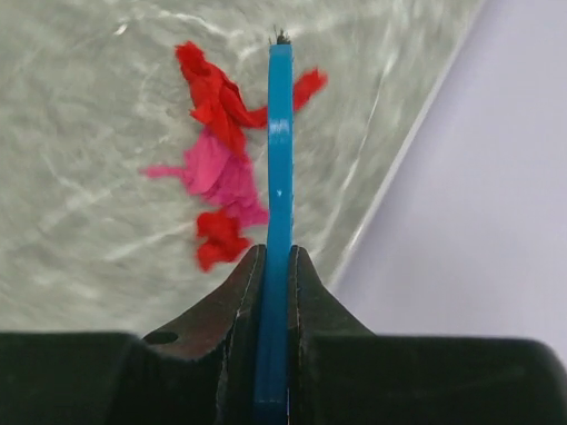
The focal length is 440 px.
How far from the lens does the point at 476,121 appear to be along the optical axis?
1.383ft

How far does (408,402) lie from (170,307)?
1.088 ft

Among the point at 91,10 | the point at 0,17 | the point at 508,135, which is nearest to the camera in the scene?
the point at 0,17

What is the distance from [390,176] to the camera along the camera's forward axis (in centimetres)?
42.7

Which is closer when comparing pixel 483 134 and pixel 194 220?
pixel 194 220

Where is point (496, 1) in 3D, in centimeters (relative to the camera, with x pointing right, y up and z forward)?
(23.2, 22.9, 46.1)

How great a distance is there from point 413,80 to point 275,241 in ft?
1.113

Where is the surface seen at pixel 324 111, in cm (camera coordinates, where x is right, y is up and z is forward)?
(3.5, 8.7, 37.5)

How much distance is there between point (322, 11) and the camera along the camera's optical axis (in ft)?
1.170

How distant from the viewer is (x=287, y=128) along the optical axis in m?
0.144

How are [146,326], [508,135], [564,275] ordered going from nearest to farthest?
[564,275] → [146,326] → [508,135]

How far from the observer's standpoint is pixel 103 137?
296 mm

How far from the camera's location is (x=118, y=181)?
306 mm

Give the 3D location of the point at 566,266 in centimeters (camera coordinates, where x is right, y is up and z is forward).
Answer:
(19.9, -3.8, 30.1)

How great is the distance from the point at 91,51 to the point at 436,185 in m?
0.317

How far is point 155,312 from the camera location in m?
0.337

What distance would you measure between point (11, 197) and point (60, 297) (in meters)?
0.074

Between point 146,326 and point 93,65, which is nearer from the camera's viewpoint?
point 93,65

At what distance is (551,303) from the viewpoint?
29.8 cm

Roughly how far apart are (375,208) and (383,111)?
93 mm

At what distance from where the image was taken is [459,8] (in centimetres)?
42.9

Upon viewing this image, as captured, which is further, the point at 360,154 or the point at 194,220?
the point at 360,154

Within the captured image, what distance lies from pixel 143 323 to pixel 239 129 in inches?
6.39
